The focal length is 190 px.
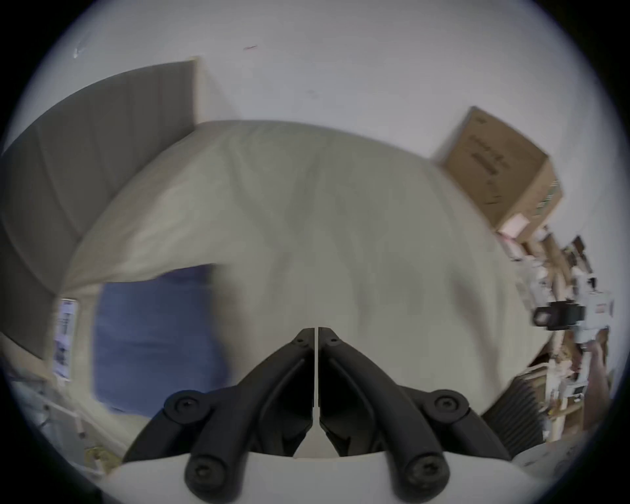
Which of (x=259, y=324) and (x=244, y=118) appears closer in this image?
(x=259, y=324)

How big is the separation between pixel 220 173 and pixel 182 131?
43.9 cm

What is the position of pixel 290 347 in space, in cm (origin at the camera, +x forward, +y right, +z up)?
(8.5, -1.3, -4.7)

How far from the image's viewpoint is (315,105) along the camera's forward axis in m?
0.741

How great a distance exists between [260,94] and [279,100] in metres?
0.102

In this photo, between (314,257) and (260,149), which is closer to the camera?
(314,257)

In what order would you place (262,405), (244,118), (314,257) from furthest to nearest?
(244,118), (314,257), (262,405)

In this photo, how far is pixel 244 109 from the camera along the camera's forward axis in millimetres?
716

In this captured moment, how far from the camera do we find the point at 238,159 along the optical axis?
45.9cm

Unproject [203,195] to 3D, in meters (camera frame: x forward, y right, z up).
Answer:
(0.337, -0.236, 0.121)

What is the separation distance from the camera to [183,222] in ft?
0.929

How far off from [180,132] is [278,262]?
0.712 metres

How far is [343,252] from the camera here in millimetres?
361

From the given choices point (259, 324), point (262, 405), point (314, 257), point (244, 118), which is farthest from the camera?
point (244, 118)

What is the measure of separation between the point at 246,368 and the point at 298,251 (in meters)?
0.206

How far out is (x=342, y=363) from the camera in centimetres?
7.2

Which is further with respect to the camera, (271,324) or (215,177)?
(215,177)

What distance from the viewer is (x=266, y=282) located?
0.274 meters

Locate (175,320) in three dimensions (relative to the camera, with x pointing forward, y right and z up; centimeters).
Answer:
(19.1, -18.5, -9.0)

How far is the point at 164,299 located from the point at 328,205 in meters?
0.383

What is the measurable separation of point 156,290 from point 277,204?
28.5 cm

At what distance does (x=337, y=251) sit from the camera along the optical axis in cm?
35.8

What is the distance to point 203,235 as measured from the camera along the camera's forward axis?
28.4 centimetres
